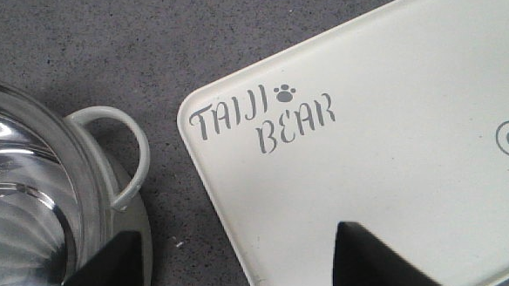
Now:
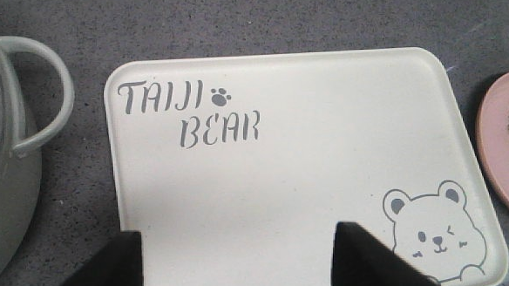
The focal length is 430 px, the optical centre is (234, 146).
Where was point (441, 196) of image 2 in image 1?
out of view
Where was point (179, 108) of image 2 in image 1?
[250, 118]
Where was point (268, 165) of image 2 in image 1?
[355, 142]
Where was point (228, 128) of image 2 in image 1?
[303, 120]
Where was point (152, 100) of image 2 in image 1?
[223, 119]
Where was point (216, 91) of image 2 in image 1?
[279, 89]
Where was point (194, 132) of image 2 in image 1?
[271, 136]
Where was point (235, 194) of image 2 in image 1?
[331, 182]
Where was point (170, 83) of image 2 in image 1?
[233, 97]
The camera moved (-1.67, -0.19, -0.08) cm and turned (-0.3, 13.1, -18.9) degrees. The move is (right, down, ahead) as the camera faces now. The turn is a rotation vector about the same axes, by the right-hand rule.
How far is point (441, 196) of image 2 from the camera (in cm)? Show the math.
Match in image 1: out of view, so can't triangulate
Depth ≈ 45.0 cm
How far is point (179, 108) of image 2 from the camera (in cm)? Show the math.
Match in image 1: (250, 118)
Lens distortion: small
Without the rotation = (250, 118) rotated by (0.3, -13.1, 18.9) degrees = (161, 106)
Disparity in x = 161 - 179 = -18 px
Pixels from centre = 161 - 234 = -73 px
Depth = (focal length · move right - pixels from centre · move ahead) / disparity = (430 · (-1.67) - (-73) · (-0.08)) / (-18) = (-718.1 - 5.84) / (-18) = -723.94 / (-18) = 40.2 cm
